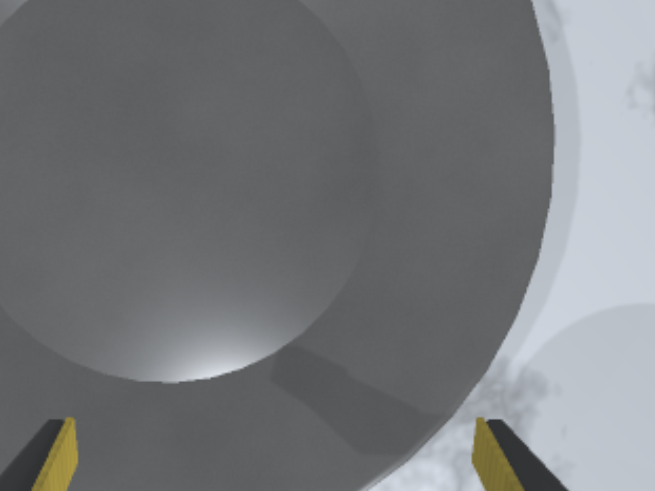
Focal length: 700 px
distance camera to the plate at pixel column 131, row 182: 18 centimetres
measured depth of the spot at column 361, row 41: 20 centimetres
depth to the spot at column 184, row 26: 18 centimetres
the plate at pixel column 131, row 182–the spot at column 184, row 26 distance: 4 centimetres
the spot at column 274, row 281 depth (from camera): 20 centimetres
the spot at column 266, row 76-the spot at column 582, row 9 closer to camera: the spot at column 266, row 76
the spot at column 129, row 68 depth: 18 centimetres
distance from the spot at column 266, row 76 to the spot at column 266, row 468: 11 centimetres
